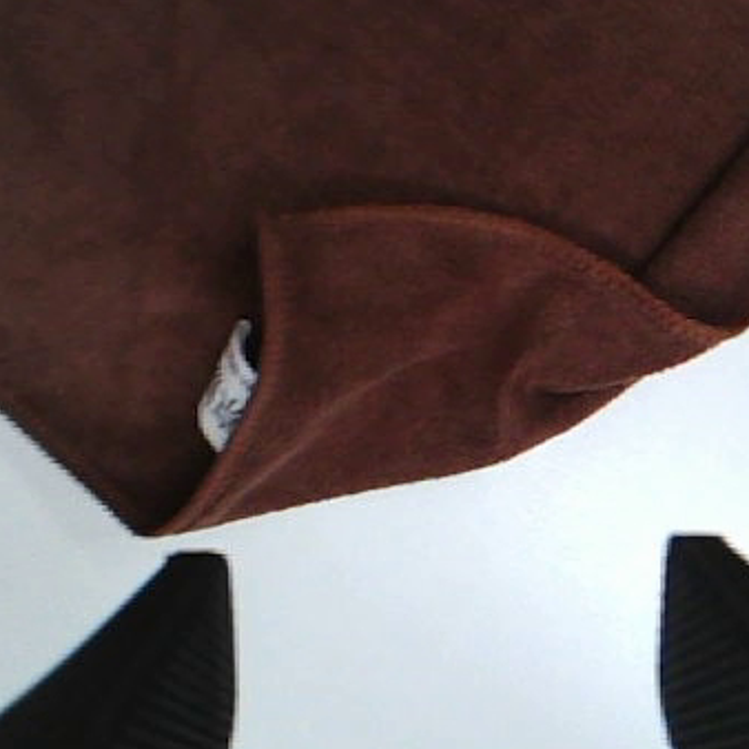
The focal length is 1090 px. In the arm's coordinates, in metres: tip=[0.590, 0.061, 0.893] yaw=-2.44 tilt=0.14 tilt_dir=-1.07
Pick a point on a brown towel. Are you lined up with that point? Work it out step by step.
Brown towel: at (495, 127)
Where the gripper would land: (406, 325)
Offset right in the image ≈ 0.022 m
Offset up in the image ≈ 0.048 m
Image right, in the arm's axes = (cos(yaw), sin(yaw)) = (cos(-2.44), sin(-2.44)) = (-0.764, -0.645)
Image up, in the arm's axes = (-sin(yaw), cos(yaw)) = (0.645, -0.764)
Move = offset right × image right + offset up × image up = 0.022 × (-0.764, -0.645) + 0.048 × (0.645, -0.764) = (0.014, -0.051) m
Target = tip + move = (0.590, 0.061) + (0.014, -0.051) = (0.604, 0.010) m
Length of the move = √(0.014² + (-0.051)²) = 0.053 m
Lined up (within 0.02 m)? 0.053 ≥ 0.02, so no
